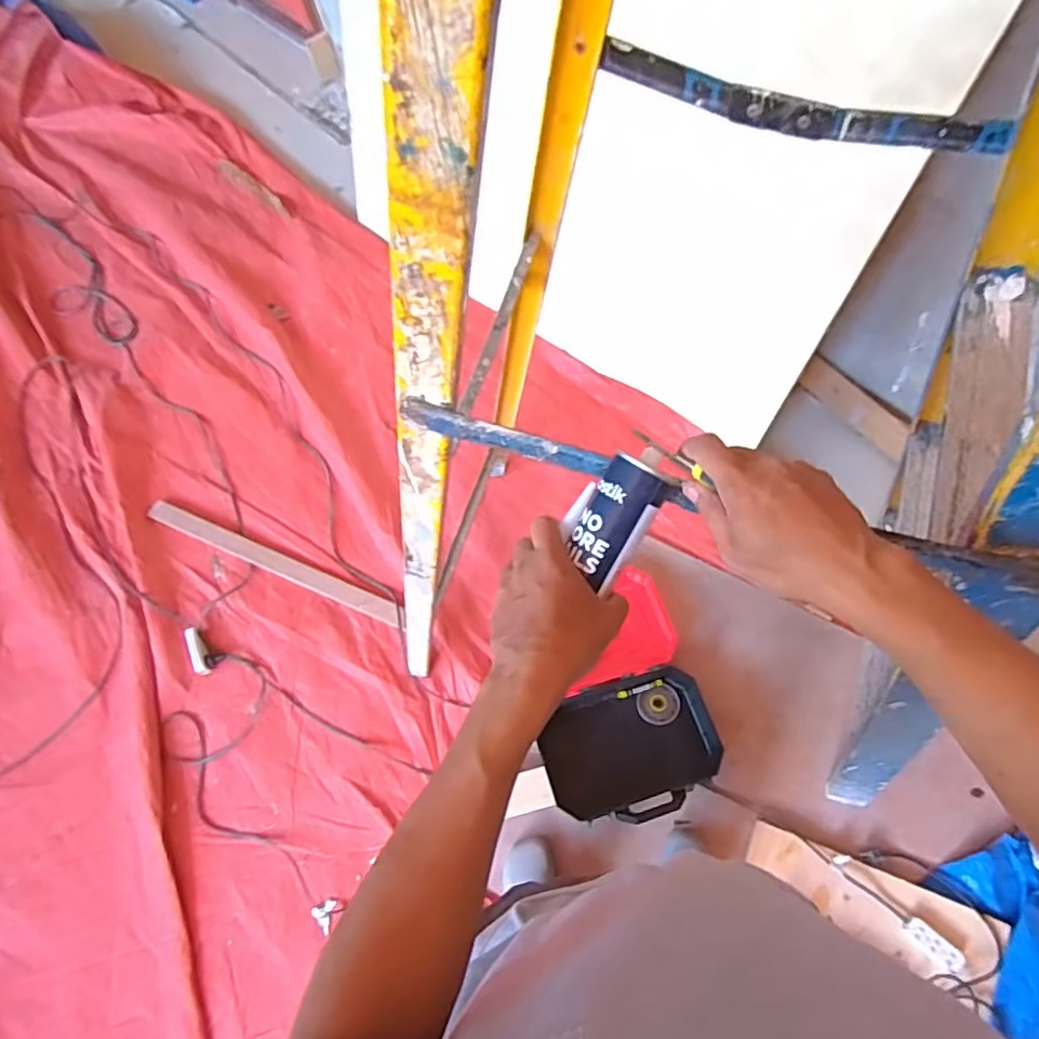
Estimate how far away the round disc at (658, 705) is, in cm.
139.3
